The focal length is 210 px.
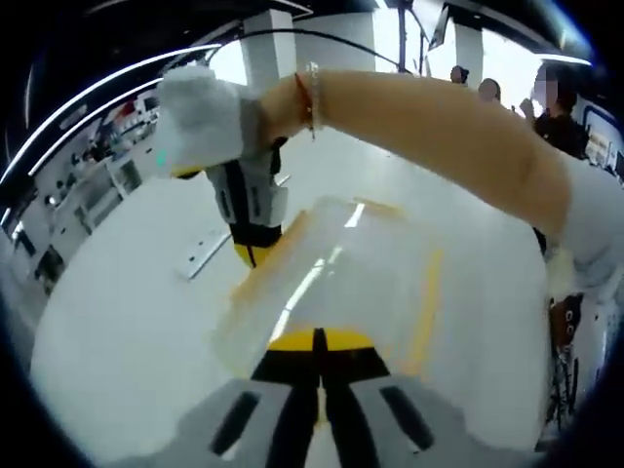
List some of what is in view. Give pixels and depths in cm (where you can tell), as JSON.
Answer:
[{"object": "grey strip", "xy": [205, 251], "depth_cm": 29.3}, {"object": "yellow side latch", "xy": [263, 263]}, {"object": "clear plastic storage box", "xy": [342, 277]}]

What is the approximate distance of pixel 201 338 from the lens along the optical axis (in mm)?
193

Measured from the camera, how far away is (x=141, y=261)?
28.6 cm

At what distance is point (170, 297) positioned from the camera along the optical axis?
233 millimetres

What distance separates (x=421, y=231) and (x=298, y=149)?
399mm

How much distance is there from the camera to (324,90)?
0.431 feet

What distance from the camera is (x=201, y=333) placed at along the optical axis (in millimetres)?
197

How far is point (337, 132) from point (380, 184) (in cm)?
35.2

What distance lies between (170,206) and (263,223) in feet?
1.305

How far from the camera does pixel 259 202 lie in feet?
0.536

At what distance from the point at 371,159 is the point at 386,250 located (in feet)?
0.925

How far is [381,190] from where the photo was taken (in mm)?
366

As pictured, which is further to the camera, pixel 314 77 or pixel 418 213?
pixel 418 213

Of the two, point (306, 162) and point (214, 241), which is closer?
point (214, 241)

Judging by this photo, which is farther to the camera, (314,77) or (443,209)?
(443,209)

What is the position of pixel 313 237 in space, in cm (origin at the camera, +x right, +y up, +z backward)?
(-0.5, -0.5, -29.6)

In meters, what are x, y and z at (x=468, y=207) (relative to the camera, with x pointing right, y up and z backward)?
(0.293, 0.052, -0.316)

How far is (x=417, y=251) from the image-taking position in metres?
0.260
